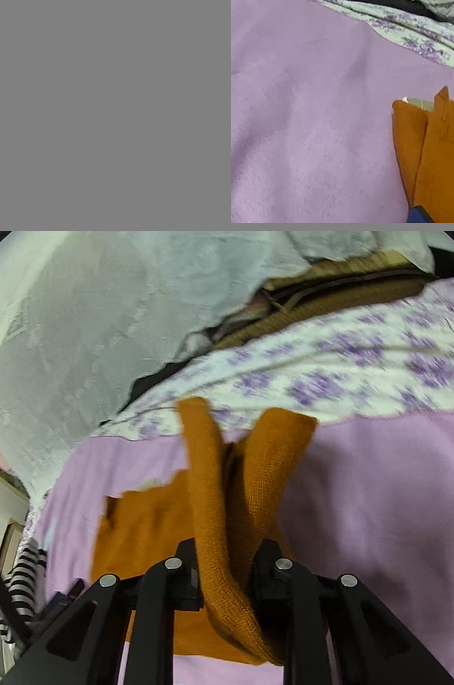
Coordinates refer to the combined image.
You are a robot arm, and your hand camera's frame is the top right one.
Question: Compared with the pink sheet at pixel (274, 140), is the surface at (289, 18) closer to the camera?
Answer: No.

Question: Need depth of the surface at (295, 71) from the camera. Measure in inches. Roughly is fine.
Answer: I'd estimate 9 in.

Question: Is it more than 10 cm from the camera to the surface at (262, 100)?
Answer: Yes.

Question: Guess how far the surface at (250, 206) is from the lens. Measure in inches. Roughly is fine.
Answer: 5 in, roughly.

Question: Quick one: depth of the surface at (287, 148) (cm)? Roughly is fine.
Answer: 17 cm or so.

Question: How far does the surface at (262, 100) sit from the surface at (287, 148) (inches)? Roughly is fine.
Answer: I'd say 2 in.

